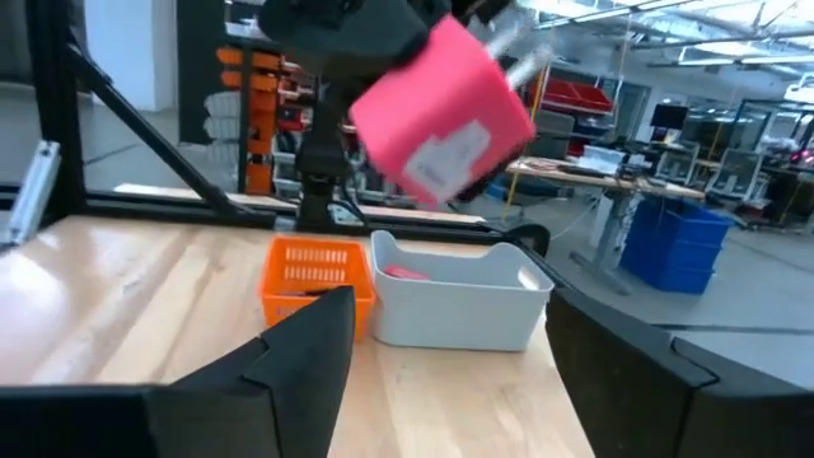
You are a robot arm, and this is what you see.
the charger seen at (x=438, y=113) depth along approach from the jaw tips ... 3.5 cm
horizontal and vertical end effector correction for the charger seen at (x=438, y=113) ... 0.2 cm left / 4.5 cm up
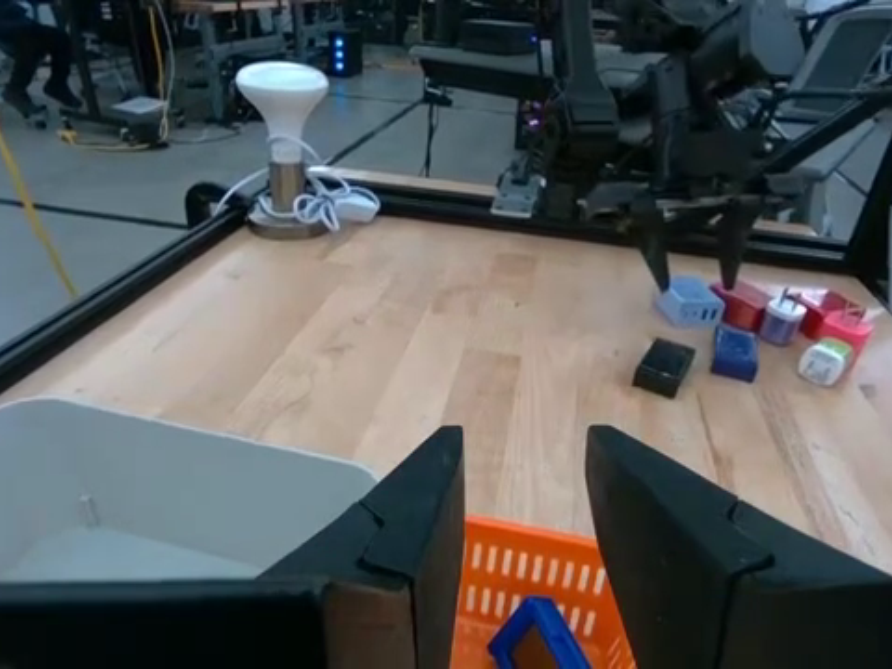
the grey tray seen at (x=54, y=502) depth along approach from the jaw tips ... 16.3 cm
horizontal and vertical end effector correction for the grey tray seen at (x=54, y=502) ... 22.4 cm left / 12.8 cm down
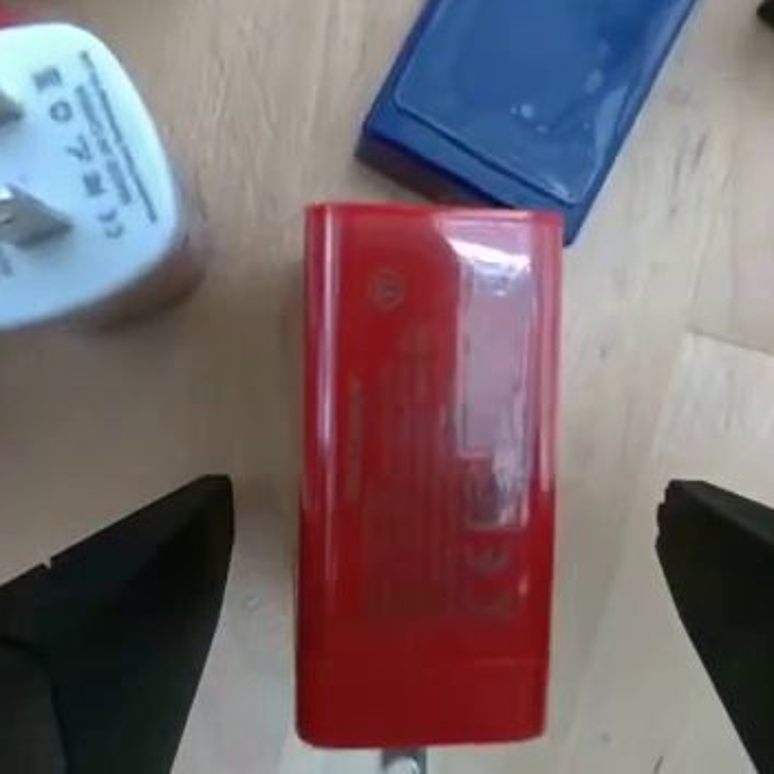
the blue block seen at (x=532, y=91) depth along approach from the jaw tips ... 1.1 cm
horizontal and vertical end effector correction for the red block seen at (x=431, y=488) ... 0.4 cm left / 1.7 cm up
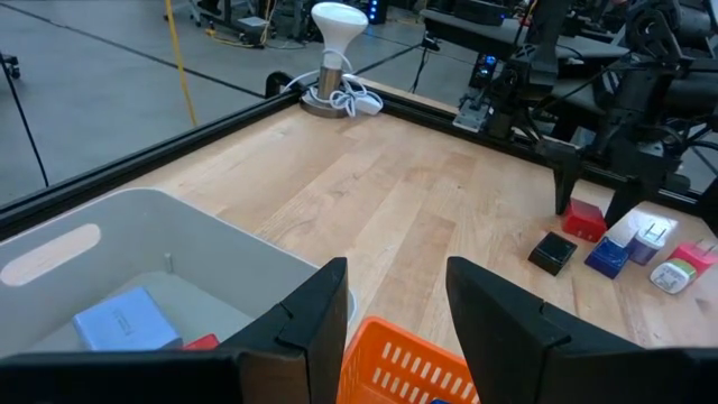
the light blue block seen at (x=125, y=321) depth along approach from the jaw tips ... 10.0 cm
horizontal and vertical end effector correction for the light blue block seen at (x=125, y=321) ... 16.7 cm left / 9.7 cm down
